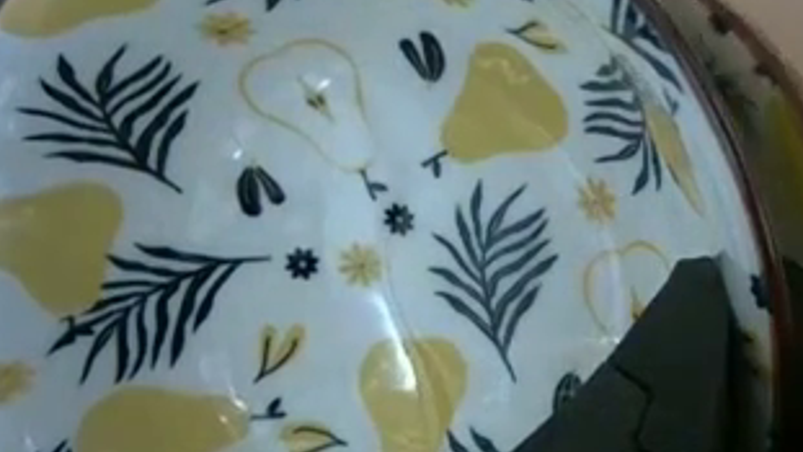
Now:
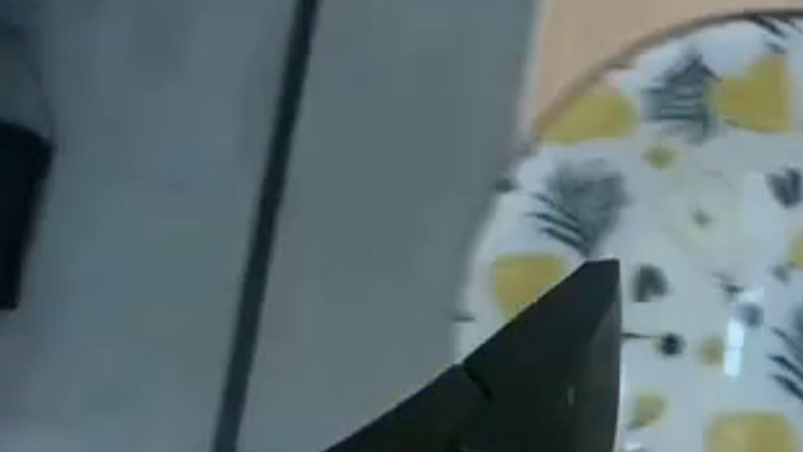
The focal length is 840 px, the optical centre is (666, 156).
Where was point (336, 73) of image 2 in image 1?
hidden
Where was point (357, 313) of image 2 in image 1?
hidden
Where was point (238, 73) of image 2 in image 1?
hidden
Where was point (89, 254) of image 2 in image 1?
out of view
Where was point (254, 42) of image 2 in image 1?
out of view
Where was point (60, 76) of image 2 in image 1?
out of view
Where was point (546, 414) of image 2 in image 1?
on the gripper
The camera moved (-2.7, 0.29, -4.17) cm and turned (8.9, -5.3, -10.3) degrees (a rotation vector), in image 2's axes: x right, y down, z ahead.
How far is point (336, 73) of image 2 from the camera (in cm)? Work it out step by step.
Same point in image 1: hidden, so can't triangulate
Depth by eye: about 165.0 cm
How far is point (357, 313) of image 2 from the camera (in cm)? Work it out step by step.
Same point in image 1: hidden, so can't triangulate
Depth by eye: about 151.1 cm
